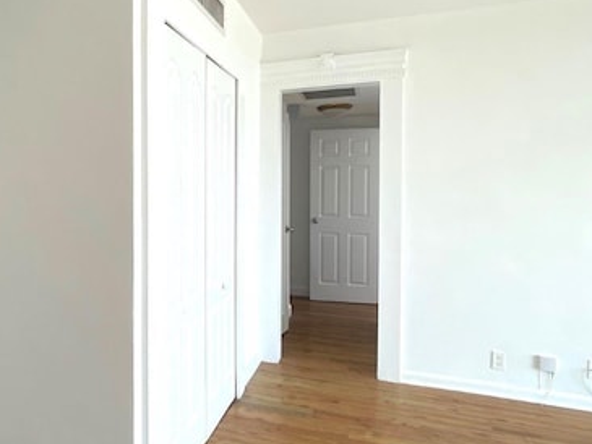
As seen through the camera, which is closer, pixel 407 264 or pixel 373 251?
pixel 407 264

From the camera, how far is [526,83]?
299cm

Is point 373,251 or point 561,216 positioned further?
point 373,251

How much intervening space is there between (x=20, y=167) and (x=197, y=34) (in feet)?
3.39

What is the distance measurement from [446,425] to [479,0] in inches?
104

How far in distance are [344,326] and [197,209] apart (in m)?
2.85

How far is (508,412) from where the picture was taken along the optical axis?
9.66 feet

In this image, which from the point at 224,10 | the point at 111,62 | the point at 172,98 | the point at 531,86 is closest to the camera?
the point at 111,62

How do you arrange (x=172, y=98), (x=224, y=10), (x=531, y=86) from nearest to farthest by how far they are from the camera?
(x=172, y=98)
(x=224, y=10)
(x=531, y=86)

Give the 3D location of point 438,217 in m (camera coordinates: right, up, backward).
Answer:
(0.95, 0.04, -3.17)

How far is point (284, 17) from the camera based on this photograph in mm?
2890

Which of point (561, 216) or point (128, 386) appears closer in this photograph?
point (128, 386)

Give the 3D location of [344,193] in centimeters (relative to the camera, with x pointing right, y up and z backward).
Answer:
(54, 37, -541)

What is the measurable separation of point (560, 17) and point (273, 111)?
190 cm

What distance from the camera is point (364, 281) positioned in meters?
5.45

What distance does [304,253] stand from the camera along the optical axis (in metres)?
5.67

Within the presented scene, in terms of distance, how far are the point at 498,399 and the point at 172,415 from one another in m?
2.26

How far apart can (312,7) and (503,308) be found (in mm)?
2378

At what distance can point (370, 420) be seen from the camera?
267 cm

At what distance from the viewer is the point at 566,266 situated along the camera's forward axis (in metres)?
3.05

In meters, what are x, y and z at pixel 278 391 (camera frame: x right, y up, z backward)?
(-0.16, -1.15, -2.94)

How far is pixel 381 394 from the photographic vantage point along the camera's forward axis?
303 cm

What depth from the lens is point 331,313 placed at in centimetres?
495
